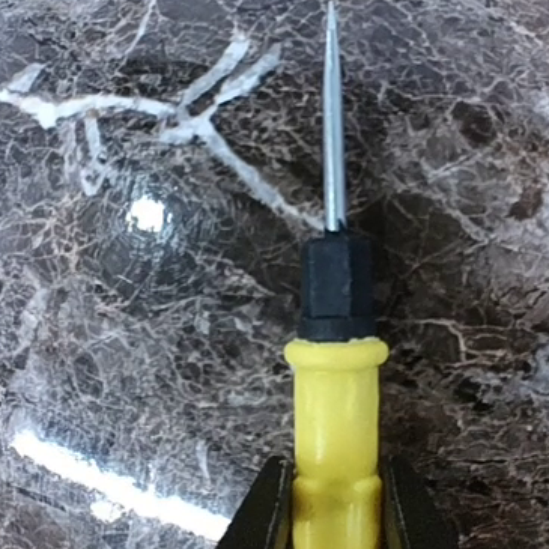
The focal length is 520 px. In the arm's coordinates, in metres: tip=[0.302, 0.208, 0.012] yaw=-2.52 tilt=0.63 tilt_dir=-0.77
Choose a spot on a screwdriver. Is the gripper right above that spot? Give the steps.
Screwdriver: pixel (336, 357)
Going straight down, the gripper lands at: (338, 478)
Offset right in the picture ≈ 0.001 m
Offset up in the picture ≈ 0.026 m
Picture right, in the arm's axes = (cos(yaw), sin(yaw)) = (cos(-2.52), sin(-2.52)) = (-0.813, -0.582)
Picture up, in the arm's axes = (-sin(yaw), cos(yaw)) = (0.582, -0.813)
Move = offset right × picture right + offset up × picture up = 0.001 × (-0.813, -0.582) + 0.026 × (0.582, -0.813) = (0.014, -0.022) m
Goal = tip + move = (0.302, 0.208) + (0.014, -0.022) = (0.316, 0.186) m
Length of the move = √(0.014² + (-0.022)²) = 0.026 m
Lined up (within 0.02 m)? 0.026 ≥ 0.02, so no
